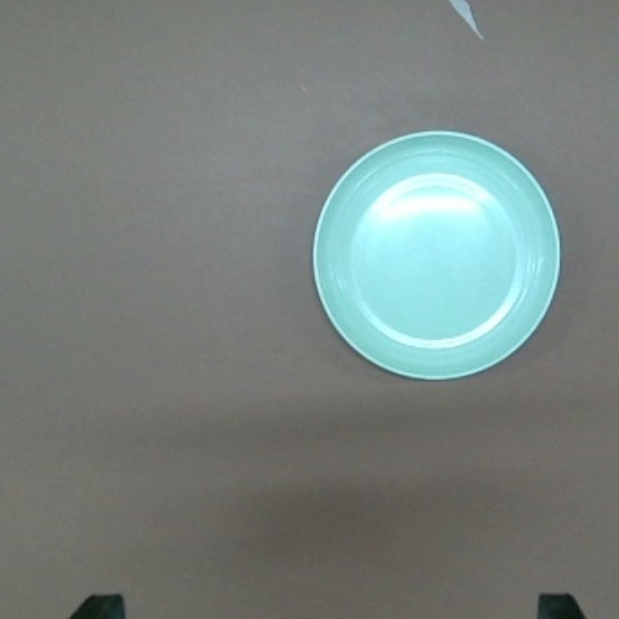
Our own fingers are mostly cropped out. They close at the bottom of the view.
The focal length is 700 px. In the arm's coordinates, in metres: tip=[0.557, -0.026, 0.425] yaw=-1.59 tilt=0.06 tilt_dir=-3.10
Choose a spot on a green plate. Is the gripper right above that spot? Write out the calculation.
Green plate: pixel (438, 243)
Where the gripper would land: (363, 347)
Gap right in the picture ≈ 0.063 m
Gap up in the picture ≈ 0.082 m
Picture right, in the arm's axes = (cos(yaw), sin(yaw)) = (cos(-1.59), sin(-1.59)) = (-0.019, -1.000)
Picture up, in the arm's axes = (-sin(yaw), cos(yaw)) = (1.000, -0.019)
Move = gap right * picture right + gap up * picture up = 0.063 * (-0.019, -1.000) + 0.082 * (1.000, -0.019) = (0.081, -0.065) m
Target = tip + move = (0.557, -0.026) + (0.081, -0.065) = (0.638, -0.091) m
Distance to move = sqrt(0.081^2 + (-0.065)^2) = 0.104 m
Lined up (within 0.02 m)? 0.104 >= 0.02, so no
